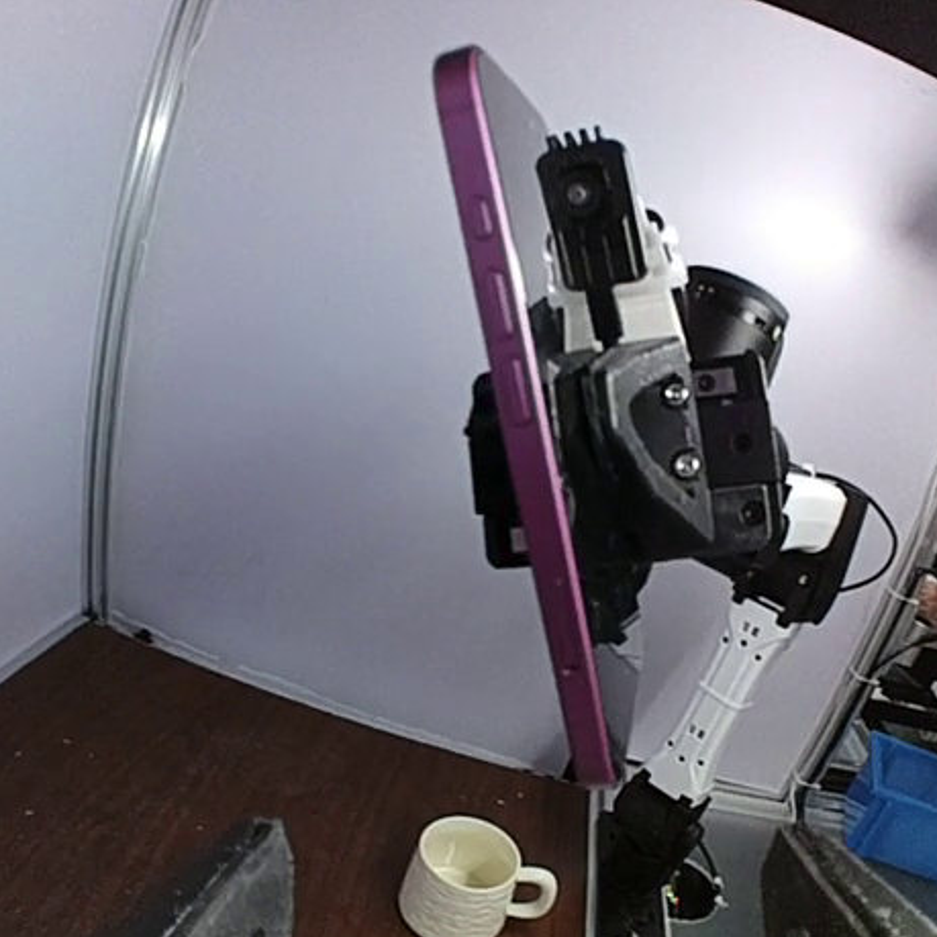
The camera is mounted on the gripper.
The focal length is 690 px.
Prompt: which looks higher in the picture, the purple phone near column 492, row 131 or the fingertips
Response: the purple phone near column 492, row 131

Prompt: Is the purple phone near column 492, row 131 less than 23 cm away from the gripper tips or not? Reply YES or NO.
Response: YES

